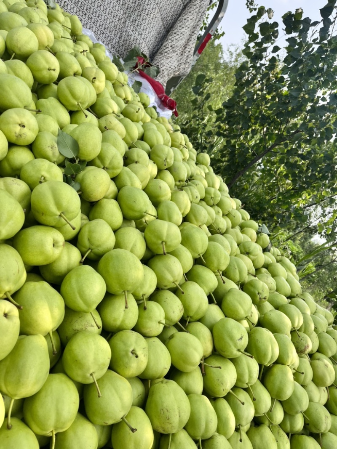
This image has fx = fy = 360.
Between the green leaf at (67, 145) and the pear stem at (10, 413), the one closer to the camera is the pear stem.
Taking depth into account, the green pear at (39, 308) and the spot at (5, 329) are 63 millimeters apart.
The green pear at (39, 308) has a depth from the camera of 500 millimeters.
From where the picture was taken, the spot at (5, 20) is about 759 millimeters away.
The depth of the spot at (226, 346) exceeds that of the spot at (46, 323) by 200 millimeters.
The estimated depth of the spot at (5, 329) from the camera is 442 millimeters.
